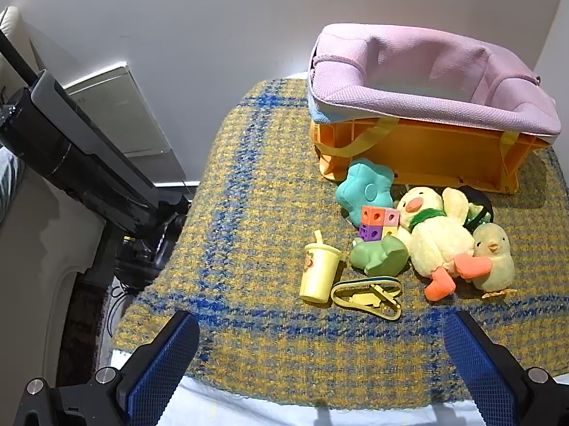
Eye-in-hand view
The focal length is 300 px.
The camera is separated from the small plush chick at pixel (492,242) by 11 in.
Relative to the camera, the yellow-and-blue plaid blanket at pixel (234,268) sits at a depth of 13 in.
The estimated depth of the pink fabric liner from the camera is 12 in.
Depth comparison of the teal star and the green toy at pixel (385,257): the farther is the teal star.
